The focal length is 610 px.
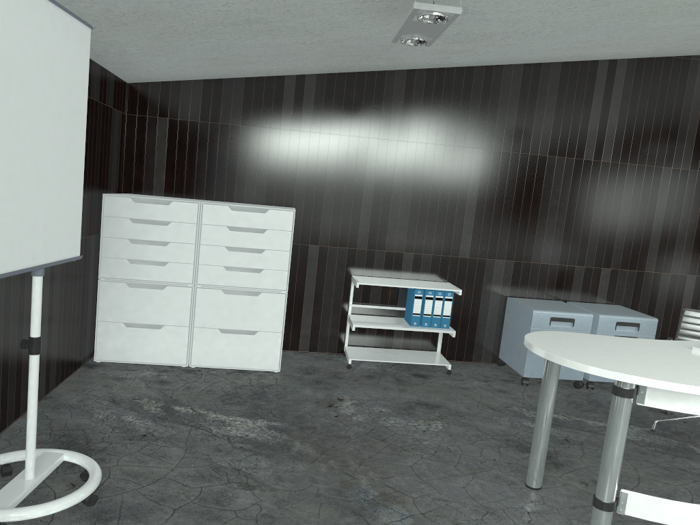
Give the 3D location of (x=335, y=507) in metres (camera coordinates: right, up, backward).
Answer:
(-0.06, -1.04, -2.57)

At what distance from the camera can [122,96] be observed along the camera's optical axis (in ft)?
14.6

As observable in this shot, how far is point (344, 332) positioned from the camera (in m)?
4.96

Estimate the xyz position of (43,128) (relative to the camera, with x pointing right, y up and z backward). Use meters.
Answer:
(-1.10, 0.48, -2.17)

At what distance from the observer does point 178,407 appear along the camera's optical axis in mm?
3513

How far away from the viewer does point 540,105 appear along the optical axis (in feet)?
16.0

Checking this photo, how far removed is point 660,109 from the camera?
4.96 metres

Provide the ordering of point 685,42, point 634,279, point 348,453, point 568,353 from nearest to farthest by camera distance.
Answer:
point 568,353, point 348,453, point 685,42, point 634,279

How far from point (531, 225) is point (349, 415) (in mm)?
2346

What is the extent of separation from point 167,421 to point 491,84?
3.46 metres

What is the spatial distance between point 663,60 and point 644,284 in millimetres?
1841

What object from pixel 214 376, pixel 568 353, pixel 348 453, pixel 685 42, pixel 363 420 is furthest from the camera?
pixel 685 42

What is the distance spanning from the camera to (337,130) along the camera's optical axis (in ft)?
15.5

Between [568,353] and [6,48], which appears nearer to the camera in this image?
[6,48]

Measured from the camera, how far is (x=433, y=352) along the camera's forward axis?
5.00 metres

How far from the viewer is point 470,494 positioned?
2.79 metres

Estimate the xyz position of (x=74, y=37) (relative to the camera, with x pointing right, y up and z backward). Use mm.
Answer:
(-1068, 872, -2353)

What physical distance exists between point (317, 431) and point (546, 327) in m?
2.05

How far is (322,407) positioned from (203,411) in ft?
2.35

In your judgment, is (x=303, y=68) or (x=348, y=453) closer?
(x=348, y=453)

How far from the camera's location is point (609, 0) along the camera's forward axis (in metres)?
3.21

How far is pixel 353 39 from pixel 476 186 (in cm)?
172

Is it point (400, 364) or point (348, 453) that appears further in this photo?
point (400, 364)
